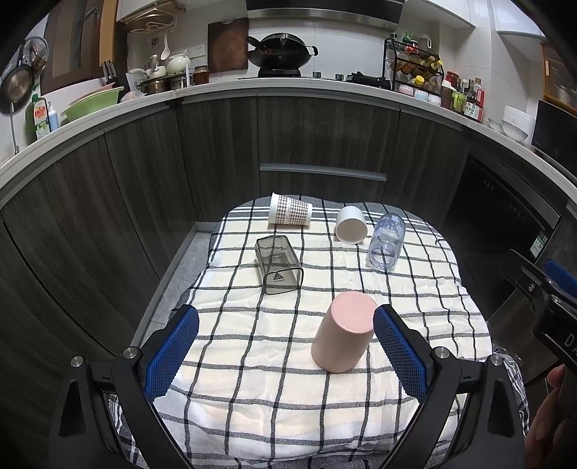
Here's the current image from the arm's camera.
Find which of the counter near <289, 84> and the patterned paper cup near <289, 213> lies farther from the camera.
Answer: The counter, it's more distant.
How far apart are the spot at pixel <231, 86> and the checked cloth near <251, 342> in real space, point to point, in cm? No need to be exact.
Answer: Around 89 cm, point to point.
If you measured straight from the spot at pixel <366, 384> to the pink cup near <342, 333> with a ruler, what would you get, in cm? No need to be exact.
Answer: approx 12 cm
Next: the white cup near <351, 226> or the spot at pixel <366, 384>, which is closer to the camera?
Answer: The spot at pixel <366, 384> is nearer.
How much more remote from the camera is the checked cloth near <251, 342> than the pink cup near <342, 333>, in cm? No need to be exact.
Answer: Just about 9 cm.
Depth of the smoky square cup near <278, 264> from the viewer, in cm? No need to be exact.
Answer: 35 cm or so.
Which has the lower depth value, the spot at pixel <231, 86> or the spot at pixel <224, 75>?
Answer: The closer one is the spot at pixel <231, 86>.
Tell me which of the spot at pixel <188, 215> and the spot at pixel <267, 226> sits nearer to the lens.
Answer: The spot at pixel <267, 226>, by the look of it.
